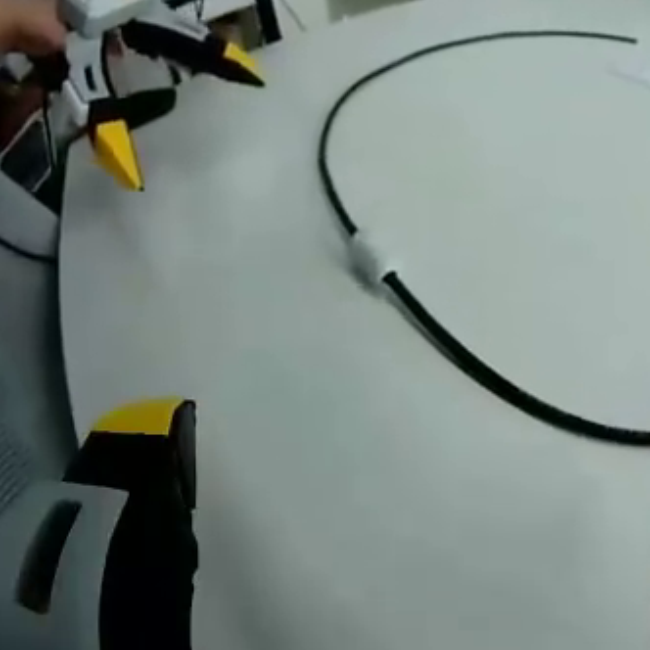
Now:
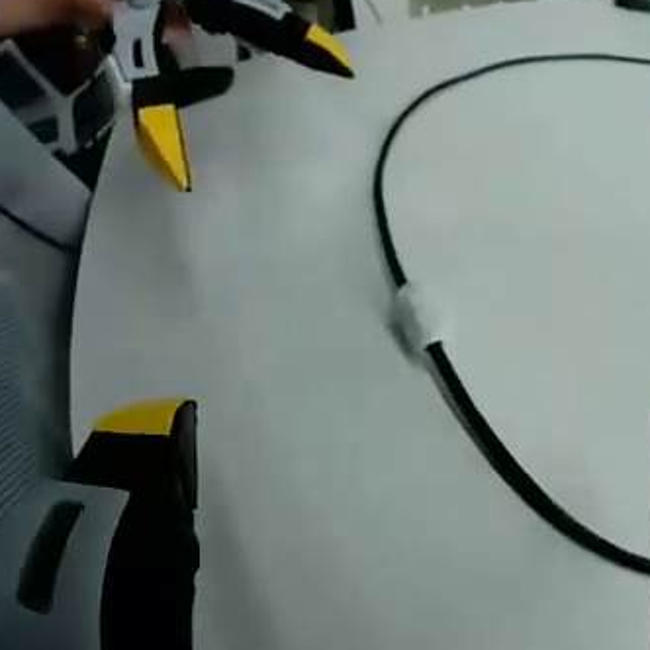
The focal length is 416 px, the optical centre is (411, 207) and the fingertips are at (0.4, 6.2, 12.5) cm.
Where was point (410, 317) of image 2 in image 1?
[365, 255]
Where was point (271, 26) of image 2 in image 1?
[195, 48]
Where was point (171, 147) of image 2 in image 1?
[124, 153]
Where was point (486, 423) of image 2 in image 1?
[450, 335]
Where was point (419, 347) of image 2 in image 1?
[378, 279]
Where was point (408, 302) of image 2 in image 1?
[361, 244]
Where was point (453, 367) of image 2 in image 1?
[409, 291]
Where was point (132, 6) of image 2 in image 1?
[81, 37]
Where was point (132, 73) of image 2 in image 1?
[87, 95]
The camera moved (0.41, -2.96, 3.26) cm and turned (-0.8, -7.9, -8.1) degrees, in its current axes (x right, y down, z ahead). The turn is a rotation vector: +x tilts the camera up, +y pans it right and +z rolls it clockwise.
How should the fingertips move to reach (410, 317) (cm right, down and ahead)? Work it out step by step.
Match in image 1: (365, 255)
Lens distortion: small
Corrected for the turn = (365, 255) rotated by (0.8, 7.9, 8.1) degrees = (417, 246)
Shift in y = 246 - 317 = -71 px
Pixels from centre = 246 - 207 = 39 px
Depth = (focal length * move down - pixels from centre * move ahead) / shift = (416 * (-2.96) - 39 * 3.26) / (-71) = (-1231.36 - 127.14) / (-71) = -1358.5 / (-71) = 19.1 cm
Right of the camera = (x - centre x) * depth / focal length = (410 - 411) * 19.1 / 416 = 0.0 cm
Down from the camera = (y - centre y) * depth / focal length = (317 - 207) * 19.1 / 416 = 5.1 cm
From the fingertips = (right, down, depth) - fingertips = (0.0, 5.1, 19.1) - (0.4, 6.2, 12.5) = (-0.4, -1.1, 6.6) cm
Between the fingers? no
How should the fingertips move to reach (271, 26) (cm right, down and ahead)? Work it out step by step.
Match in image 1: (195, 48)
Lens distortion: too large to triangulate
Depth by eye ≈ 26.7 cm
Right of the camera ≈ -10.1 cm
Down from the camera ≈ -13.1 cm
From the fingertips = (right, down, depth) - fingertips = (-10.1, -13.1, 26.7) - (0.4, 6.2, 12.5) = (-10.5, -19.3, 14.2) cm
Between the fingers? no
